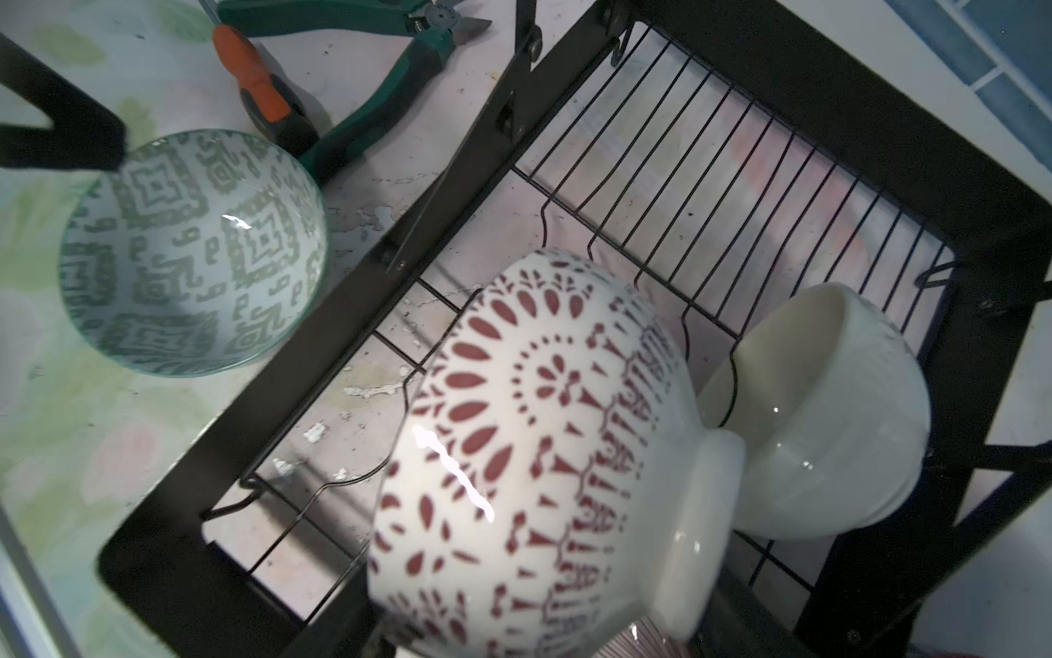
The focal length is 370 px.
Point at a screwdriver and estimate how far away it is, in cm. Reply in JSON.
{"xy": [256, 85], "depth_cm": 22.2}
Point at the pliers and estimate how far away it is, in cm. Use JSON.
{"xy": [365, 114], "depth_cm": 23.8}
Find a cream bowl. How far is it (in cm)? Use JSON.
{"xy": [825, 415], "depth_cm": 12.2}
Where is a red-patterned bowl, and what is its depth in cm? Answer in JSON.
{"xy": [541, 444], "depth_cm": 6.5}
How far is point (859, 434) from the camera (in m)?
0.123
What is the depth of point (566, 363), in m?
0.070
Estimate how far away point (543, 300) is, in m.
0.077
